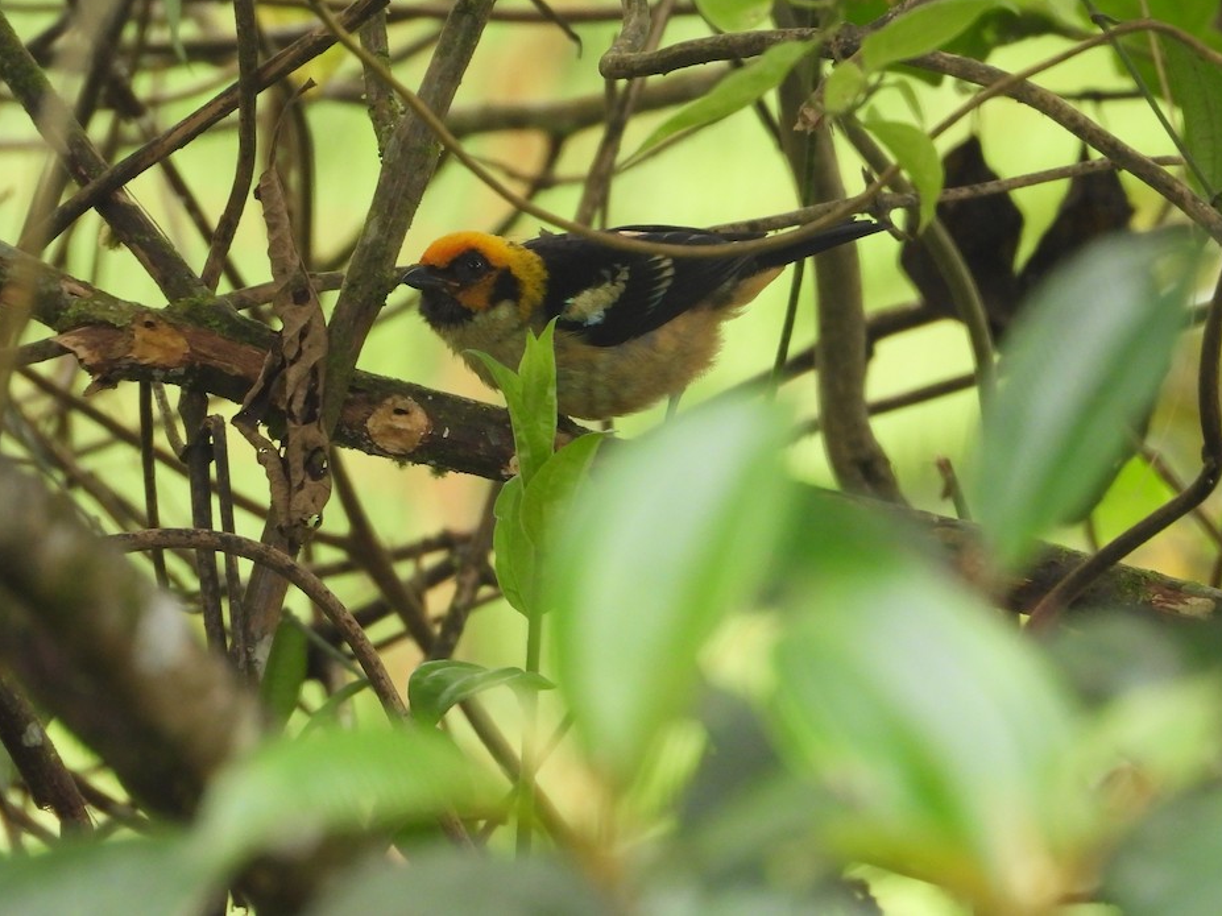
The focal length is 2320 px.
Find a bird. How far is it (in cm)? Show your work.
Location: (604, 305)
Edges: (423, 314), (879, 228)
Span in pixels = √((879 - 423)² + (314 - 228)²) = 464 px
True span ≈ 13.0 cm
Distance = focal length · true span / span in pixels = 2320 · 13.0 / 464 = 65.0 cm
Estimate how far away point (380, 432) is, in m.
0.442
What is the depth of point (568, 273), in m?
0.663
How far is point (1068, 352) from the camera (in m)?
0.302
